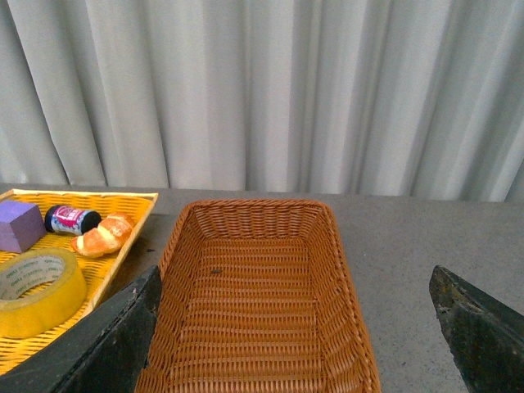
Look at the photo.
What depth does the camera see the basket located at (258, 304) at (centimeters)?
43.2 cm.
Does the end effector need a leftward or rightward shift to align with the basket located at (258, 304)?
Left.
wrist view, how much up or down to line the jaws with the basket located at (258, 304) (centimeters)?
Down by 26.5 cm.
